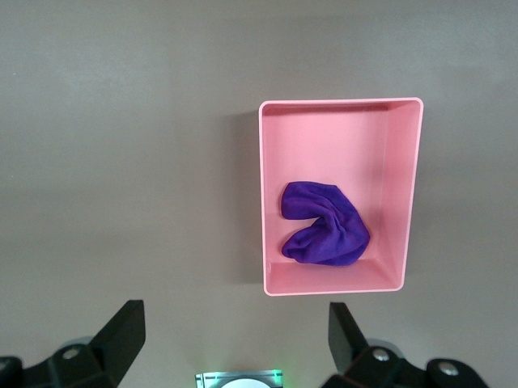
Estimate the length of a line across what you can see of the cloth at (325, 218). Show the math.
True span ≈ 14.6 cm
Endpoints: (322, 264), (328, 185)
Apparent span = √((328 − 322)² + (264 − 185)²) = 79 px
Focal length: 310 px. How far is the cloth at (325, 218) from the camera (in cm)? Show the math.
Depth = focal length × true span / apparent span = 310 × 14.6 / 79 = 57.3 cm
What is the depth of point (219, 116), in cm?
54.6
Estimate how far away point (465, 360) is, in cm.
70.0
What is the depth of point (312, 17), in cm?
50.6
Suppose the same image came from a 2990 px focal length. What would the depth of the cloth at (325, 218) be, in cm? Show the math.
Depth = focal length × true span / apparent span = 2990 × 14.6 / 79 = 552.6 cm
